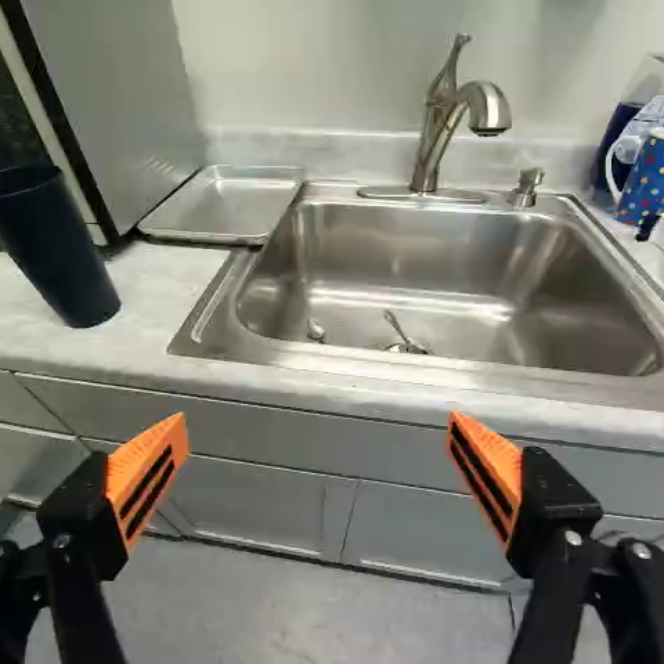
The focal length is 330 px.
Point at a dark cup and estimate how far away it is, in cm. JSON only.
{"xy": [26, 206], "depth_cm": 30.4}
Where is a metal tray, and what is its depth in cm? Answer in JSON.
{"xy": [228, 204], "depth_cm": 65.8}
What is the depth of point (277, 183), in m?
0.725
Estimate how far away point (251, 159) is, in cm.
75.3
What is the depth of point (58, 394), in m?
0.433
